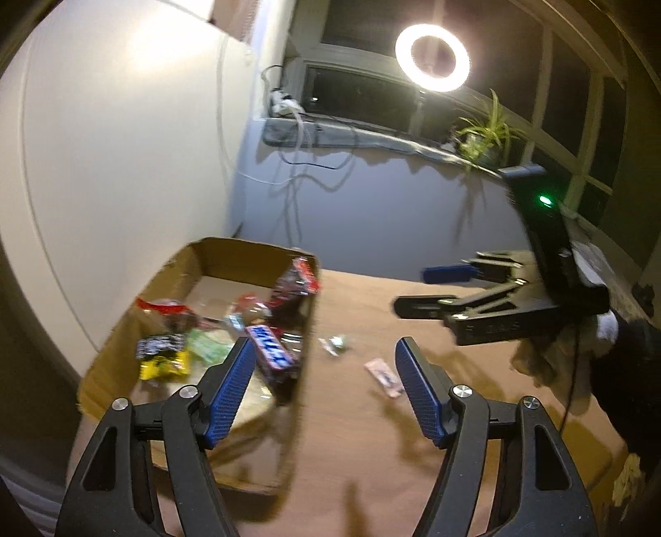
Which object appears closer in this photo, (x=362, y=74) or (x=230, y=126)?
(x=230, y=126)

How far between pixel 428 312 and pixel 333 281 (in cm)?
20.7

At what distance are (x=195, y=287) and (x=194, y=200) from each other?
0.193m

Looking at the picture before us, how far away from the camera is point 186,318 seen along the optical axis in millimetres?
206

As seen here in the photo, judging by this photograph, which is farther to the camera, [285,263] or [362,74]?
[362,74]

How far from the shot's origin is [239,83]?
432 millimetres

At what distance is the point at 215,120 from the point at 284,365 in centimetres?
45.6

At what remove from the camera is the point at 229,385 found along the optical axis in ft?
0.273

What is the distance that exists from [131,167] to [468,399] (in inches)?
13.55

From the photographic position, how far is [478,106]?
1039 millimetres

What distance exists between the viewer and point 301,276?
26.7 centimetres

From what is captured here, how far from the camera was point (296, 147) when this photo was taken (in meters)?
0.625

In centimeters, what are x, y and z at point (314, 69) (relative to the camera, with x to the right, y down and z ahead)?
(-6.8, -112.2, 105.5)

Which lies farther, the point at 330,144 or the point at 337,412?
the point at 330,144

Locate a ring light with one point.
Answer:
(432,57)

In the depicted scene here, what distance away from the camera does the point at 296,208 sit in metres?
0.741

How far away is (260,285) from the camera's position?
1.093 feet

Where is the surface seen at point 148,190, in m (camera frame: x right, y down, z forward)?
(-0.229, -0.109, 0.255)
